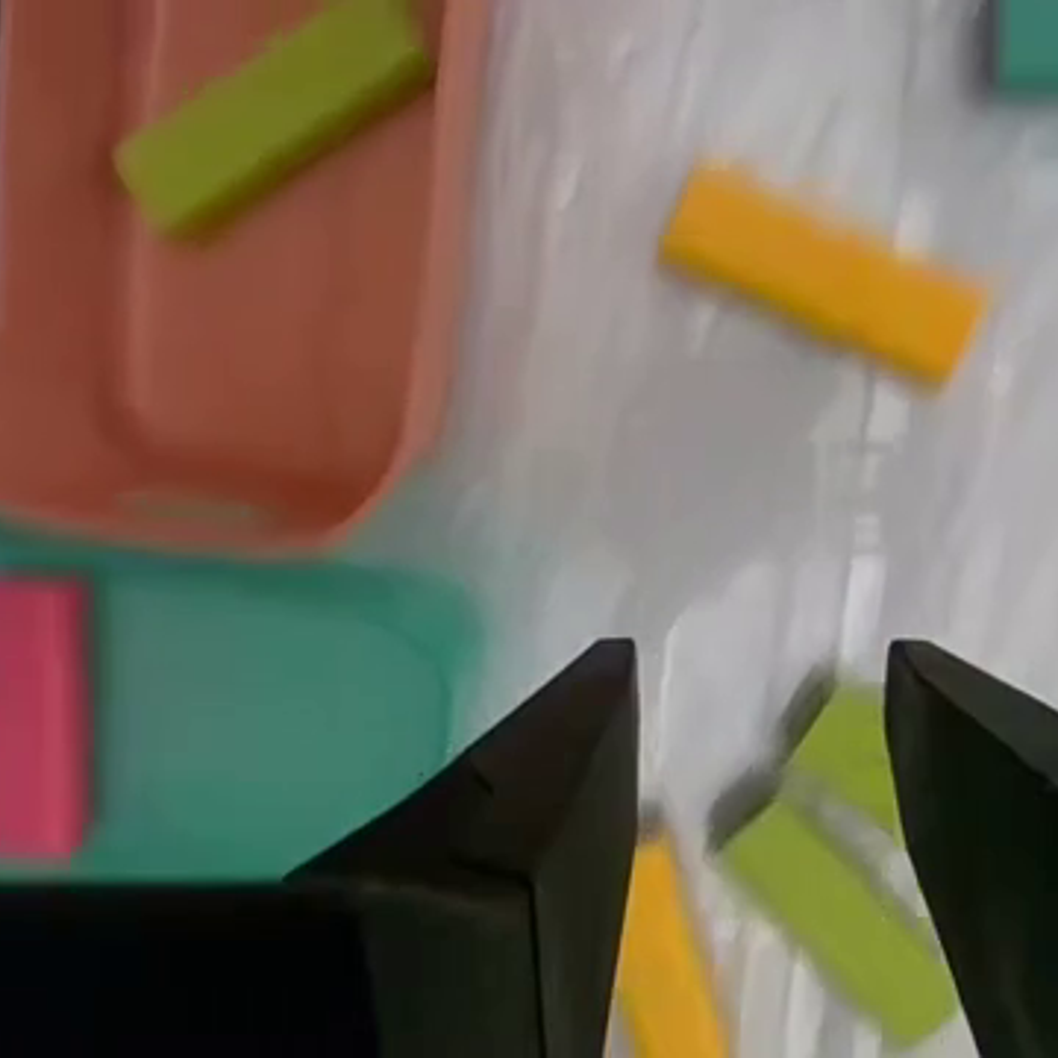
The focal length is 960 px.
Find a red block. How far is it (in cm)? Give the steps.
Position in the image: (30, 715)
Opposite edges: (33, 577), (33, 859)
Size in the image = 859 − 577 = 282 px
Physical size ≈ 7.7 cm
Depth = focal length × physical size ÷ size in the image = 960 × 7.7 ÷ 282 = 26.2 cm
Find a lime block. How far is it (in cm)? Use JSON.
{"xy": [277, 110], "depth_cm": 22.4}
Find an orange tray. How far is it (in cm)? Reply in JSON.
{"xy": [354, 383], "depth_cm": 24.9}
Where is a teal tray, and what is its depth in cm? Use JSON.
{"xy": [307, 706], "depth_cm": 26.2}
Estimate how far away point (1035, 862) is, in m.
0.071
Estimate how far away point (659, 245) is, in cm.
22.9
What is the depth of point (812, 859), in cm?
24.9
